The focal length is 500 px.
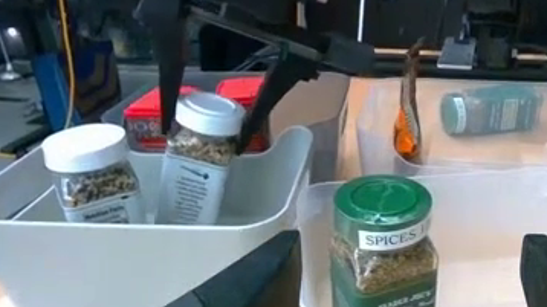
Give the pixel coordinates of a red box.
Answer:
(161,116)

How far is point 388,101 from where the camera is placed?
476 mm

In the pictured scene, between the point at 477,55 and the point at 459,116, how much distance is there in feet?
0.746

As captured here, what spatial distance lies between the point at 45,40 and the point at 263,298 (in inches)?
109.93

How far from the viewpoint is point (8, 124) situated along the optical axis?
3096 millimetres

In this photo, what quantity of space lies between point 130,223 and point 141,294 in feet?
0.153

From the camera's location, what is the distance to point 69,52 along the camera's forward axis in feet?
8.185

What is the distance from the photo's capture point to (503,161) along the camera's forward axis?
1.518 feet

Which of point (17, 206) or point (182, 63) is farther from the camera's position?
point (17, 206)

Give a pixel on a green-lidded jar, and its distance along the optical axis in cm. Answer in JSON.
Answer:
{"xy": [381, 246], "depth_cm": 20.4}

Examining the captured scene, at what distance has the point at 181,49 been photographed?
12.57 inches

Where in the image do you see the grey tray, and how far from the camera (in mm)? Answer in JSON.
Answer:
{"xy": [45, 235], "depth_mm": 288}

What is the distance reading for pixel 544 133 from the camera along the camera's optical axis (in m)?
0.479

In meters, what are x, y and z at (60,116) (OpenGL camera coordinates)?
(-1.091, 0.187, -2.790)

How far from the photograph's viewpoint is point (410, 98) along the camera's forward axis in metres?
0.408

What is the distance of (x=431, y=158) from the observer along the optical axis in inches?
19.02

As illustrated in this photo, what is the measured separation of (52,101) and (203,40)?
0.845 metres

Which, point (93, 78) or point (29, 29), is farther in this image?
point (93, 78)

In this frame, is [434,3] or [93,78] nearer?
[434,3]

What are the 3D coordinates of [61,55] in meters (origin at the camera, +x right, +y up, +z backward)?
(-1.009, 0.472, -2.609)
